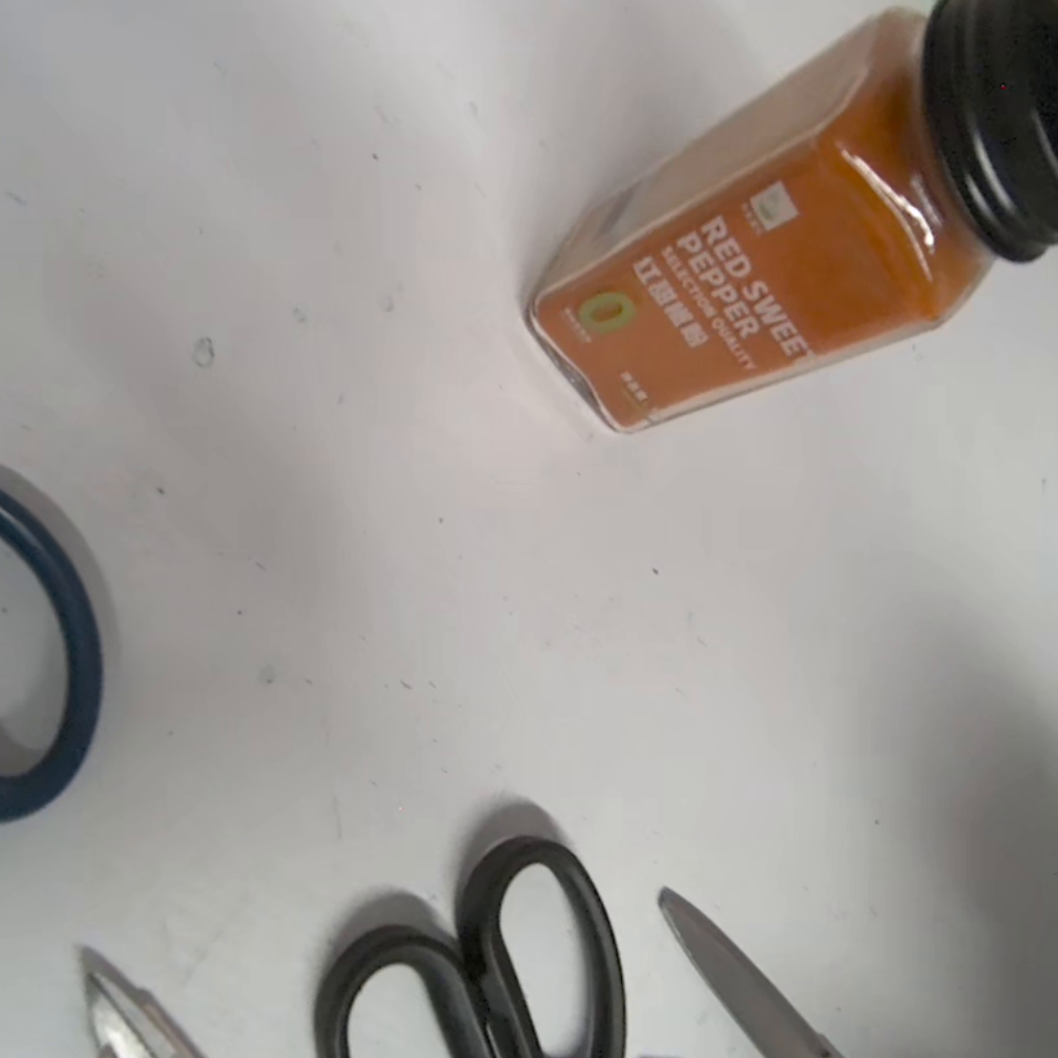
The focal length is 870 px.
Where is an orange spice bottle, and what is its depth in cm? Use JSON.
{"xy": [946, 145], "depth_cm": 13.6}
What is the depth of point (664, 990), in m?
0.219
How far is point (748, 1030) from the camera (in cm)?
23.2
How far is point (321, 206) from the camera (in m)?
0.187
